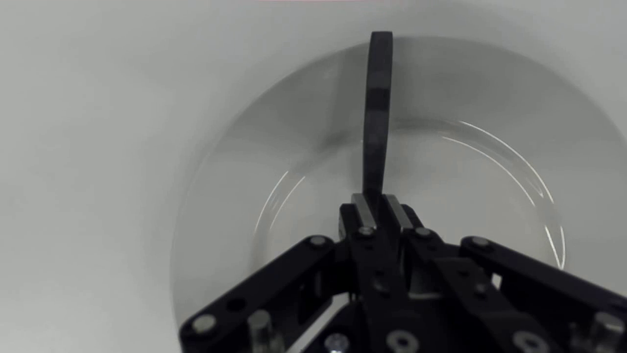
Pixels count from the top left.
> Is the silver knife near (377, 113) less than 20 cm from the camera?
yes
> Is the spot at pixel (202, 326) less than 14 cm from the camera?
yes
> Is the spot at pixel (127, 72) less than 10 cm from the camera?
no
> Is the spot at pixel (419, 177) less than 40 cm from the camera?
yes
> Is the spot at pixel (387, 298) less than 3.4 cm from the camera?
no
> Is the spot at pixel (544, 220) less than 10 cm from the camera?
no
